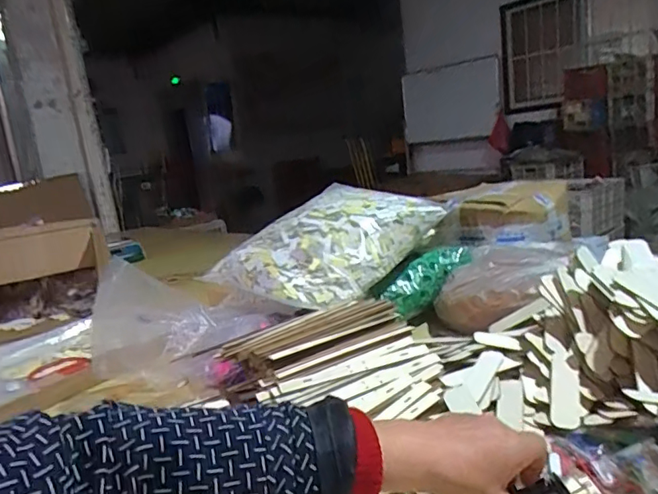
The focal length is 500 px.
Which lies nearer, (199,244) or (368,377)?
(368,377)

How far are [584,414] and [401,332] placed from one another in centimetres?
23.4

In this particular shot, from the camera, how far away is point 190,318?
0.728 m

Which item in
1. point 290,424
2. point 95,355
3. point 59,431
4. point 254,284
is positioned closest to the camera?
point 59,431

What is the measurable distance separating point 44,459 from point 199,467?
0.084 meters

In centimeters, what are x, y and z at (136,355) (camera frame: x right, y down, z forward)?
(-34.3, 19.2, 89.5)

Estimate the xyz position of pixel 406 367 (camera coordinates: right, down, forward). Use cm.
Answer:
(9.5, 14.8, 61.9)

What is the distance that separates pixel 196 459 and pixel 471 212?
846 millimetres

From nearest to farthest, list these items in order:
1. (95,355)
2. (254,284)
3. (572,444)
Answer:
(572,444)
(254,284)
(95,355)

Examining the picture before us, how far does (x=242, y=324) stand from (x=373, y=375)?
22.2cm

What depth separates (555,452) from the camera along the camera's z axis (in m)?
0.491

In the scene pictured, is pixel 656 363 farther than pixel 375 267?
No

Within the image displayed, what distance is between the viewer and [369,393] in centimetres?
58.8

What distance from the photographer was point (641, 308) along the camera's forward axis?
51.5 centimetres

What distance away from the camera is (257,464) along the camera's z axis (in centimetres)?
31.6

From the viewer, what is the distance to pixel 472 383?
59.5cm

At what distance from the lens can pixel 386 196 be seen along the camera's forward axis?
86.0 centimetres

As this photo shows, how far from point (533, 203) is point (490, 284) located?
1.160ft

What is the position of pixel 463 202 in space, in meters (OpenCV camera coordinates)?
(0.282, -0.094, 1.055)

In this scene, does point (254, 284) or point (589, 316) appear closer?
point (589, 316)

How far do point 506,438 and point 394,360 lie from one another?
0.249 meters

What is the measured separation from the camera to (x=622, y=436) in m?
0.473

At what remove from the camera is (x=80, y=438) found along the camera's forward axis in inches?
11.49
